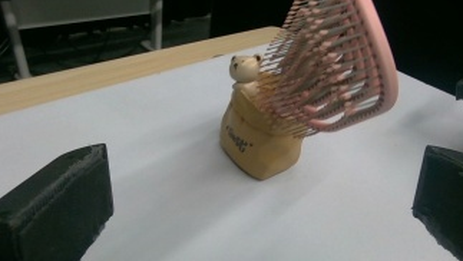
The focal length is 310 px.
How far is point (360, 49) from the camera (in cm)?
14.0
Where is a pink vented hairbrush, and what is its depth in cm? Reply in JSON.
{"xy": [323, 76], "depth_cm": 16.0}
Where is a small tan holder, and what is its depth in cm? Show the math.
Location: (261, 148)
Edges: (224, 114), (287, 166)
Size in pixels = √((287 - 224)² + (166 - 114)²) = 82 px
True size ≈ 7.9 cm
Distance = focal length · true size / size in pixels = 310 · 7.9 / 82 = 29.9 cm
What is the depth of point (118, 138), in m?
0.316
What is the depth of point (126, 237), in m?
0.233
